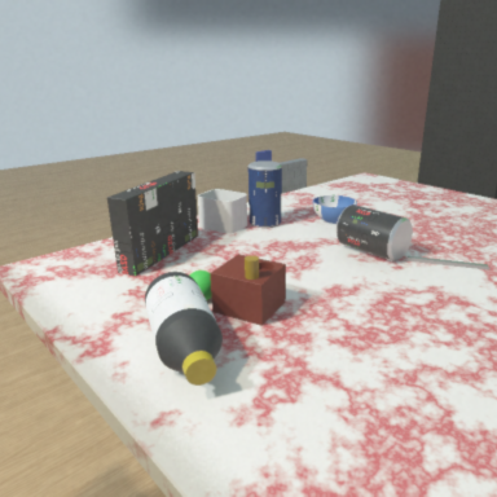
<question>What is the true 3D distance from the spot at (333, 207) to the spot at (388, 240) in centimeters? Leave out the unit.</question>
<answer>19.5</answer>
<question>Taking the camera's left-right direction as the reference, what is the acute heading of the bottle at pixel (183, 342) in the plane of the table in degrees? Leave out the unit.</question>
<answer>72</answer>
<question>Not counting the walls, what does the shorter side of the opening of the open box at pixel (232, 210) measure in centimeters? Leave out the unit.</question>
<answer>6.3</answer>
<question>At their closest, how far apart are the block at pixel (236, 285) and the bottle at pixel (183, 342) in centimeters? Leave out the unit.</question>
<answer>1.5</answer>
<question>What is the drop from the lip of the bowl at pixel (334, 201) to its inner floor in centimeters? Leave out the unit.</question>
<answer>3.7</answer>
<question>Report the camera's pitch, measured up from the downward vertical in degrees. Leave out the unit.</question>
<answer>67</answer>
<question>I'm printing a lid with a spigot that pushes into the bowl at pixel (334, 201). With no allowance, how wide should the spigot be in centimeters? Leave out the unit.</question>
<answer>8.7</answer>
